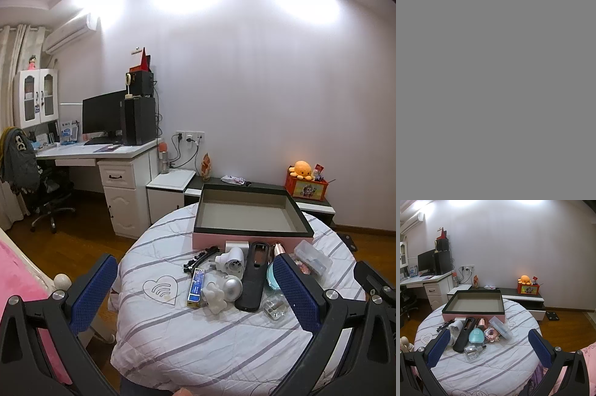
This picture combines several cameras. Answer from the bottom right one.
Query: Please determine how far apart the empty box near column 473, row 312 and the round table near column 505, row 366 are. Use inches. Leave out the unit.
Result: 9.3
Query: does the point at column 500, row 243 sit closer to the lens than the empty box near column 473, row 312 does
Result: no
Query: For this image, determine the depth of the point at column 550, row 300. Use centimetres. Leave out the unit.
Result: 165.5
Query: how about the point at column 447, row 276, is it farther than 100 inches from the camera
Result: no
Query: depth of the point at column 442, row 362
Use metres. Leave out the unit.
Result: 0.200
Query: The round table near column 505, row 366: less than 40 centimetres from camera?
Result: yes
